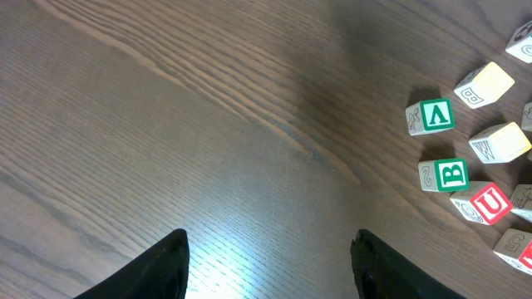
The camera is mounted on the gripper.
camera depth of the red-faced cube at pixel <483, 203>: 25.1 centimetres
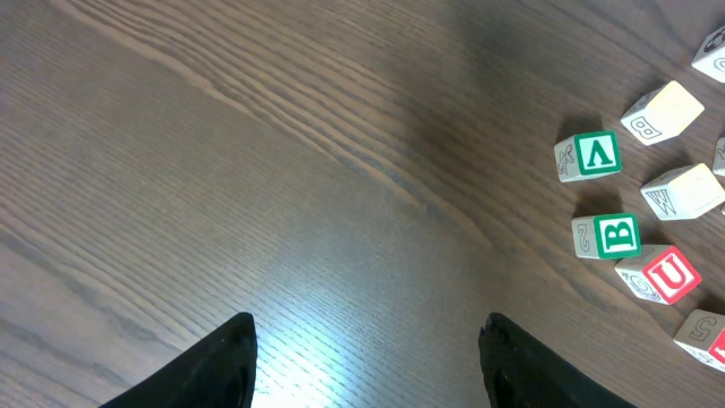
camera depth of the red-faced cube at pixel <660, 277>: 25.0 centimetres
